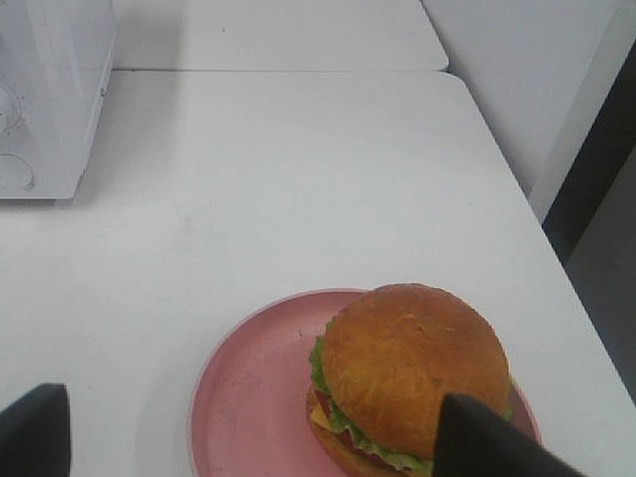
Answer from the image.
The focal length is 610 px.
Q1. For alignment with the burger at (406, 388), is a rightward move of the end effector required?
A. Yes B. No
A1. A.

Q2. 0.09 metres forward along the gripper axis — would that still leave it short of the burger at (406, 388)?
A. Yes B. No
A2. A.

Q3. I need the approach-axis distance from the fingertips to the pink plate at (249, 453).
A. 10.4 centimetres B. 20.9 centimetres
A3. B.

